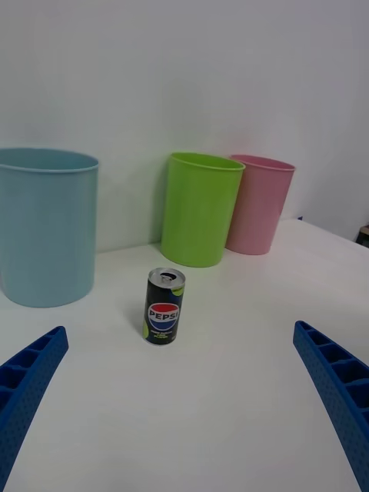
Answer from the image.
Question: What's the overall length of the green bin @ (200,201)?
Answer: 257 millimeters

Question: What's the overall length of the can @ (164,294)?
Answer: 112 millimeters

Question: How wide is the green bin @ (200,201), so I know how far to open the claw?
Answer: 143 millimeters

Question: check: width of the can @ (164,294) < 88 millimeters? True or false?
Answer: true

